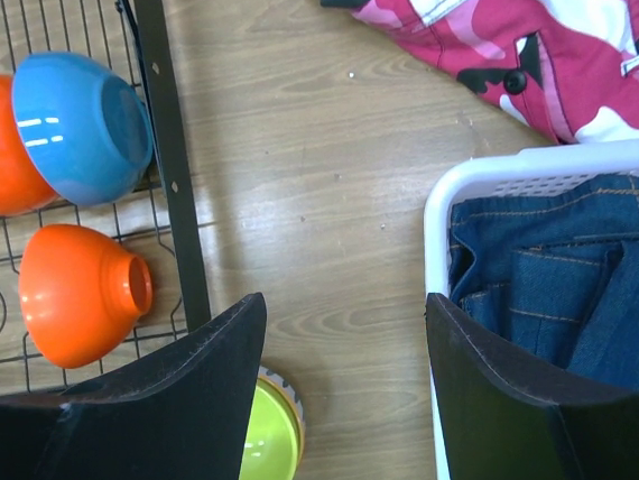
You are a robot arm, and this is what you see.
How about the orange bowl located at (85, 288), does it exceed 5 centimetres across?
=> yes
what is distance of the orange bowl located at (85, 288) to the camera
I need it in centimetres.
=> That's 30.6 centimetres.
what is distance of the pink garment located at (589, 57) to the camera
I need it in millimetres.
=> I'd say 313 millimetres.
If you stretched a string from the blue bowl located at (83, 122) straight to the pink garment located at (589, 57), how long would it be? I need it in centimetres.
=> Roughly 35.8 centimetres.
